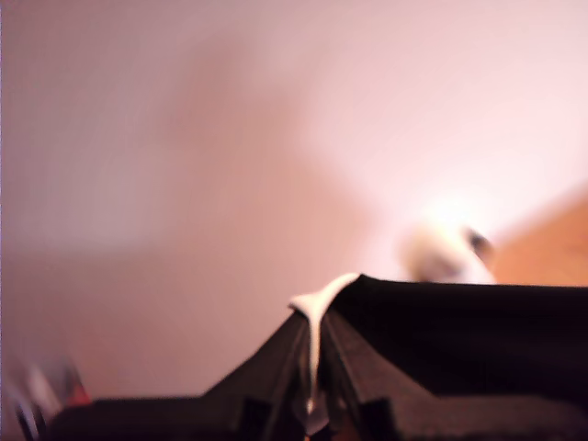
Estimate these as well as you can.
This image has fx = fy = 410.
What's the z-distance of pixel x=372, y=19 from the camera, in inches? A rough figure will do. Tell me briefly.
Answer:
In camera coordinates, pixel x=372, y=19 has a depth of 19 inches.
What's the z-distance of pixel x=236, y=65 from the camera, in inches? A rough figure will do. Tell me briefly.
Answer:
In camera coordinates, pixel x=236, y=65 has a depth of 18 inches.
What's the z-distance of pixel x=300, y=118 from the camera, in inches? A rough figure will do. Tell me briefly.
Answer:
In camera coordinates, pixel x=300, y=118 has a depth of 20 inches.
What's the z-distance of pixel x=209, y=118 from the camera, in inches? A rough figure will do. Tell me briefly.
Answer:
In camera coordinates, pixel x=209, y=118 has a depth of 18 inches.
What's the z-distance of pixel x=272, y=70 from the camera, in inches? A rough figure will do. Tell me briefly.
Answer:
In camera coordinates, pixel x=272, y=70 has a depth of 18 inches.
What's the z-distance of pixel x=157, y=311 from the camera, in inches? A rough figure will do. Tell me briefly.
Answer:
In camera coordinates, pixel x=157, y=311 has a depth of 22 inches.
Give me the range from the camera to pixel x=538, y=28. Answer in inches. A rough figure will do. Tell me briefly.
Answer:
From where the picture was taken, pixel x=538, y=28 is about 22 inches away.
